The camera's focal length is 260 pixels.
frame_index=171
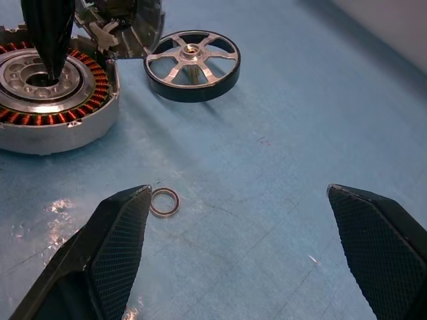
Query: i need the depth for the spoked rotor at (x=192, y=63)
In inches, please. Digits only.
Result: 8.8
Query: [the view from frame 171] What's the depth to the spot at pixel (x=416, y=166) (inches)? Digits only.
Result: 11.4
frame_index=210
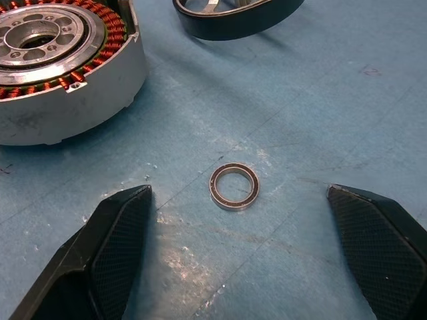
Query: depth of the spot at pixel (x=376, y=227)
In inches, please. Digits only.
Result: 2.9
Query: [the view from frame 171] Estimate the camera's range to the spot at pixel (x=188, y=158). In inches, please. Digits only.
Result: 7.9
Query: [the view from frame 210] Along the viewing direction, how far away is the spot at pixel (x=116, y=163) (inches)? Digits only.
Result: 4.6
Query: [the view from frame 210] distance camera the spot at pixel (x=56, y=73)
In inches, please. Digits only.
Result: 4.1
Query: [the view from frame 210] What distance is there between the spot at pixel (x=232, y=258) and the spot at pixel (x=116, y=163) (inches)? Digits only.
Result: 2.5
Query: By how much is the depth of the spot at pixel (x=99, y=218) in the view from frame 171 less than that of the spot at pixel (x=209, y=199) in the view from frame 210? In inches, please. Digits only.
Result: 1.4
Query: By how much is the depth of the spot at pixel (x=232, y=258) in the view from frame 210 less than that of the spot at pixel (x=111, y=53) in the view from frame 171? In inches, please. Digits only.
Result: 3.5
